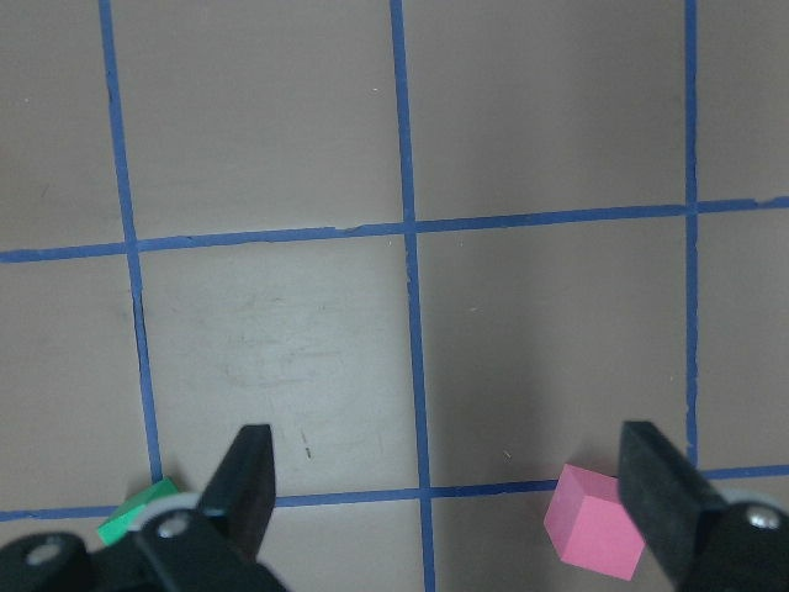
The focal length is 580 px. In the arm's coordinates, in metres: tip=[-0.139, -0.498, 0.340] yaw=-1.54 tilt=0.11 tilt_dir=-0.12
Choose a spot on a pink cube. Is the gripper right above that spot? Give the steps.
Pink cube: pixel (596, 540)
Where the gripper would land: (420, 302)
Offset right in the image ≈ 0.135 m
Offset up in the image ≈ -0.184 m
Image right, in the arm's axes = (cos(yaw), sin(yaw)) = (cos(-1.54), sin(-1.54)) = (0.031, -1.000)
Image up, in the arm's axes = (-sin(yaw), cos(yaw)) = (1.000, 0.031)
Move = offset right × image right + offset up × image up = 0.135 × (0.031, -1.000) + (-0.184) × (1.000, 0.031) = (-0.180, -0.141) m
New position = tip + move = (-0.139, -0.498) + (-0.180, -0.141) = (-0.319, -0.639) m
Distance to move = √((-0.180)² + (-0.141)²) = 0.229 m
Lined up (within 0.02 m)? 0.229 ≥ 0.02, so no
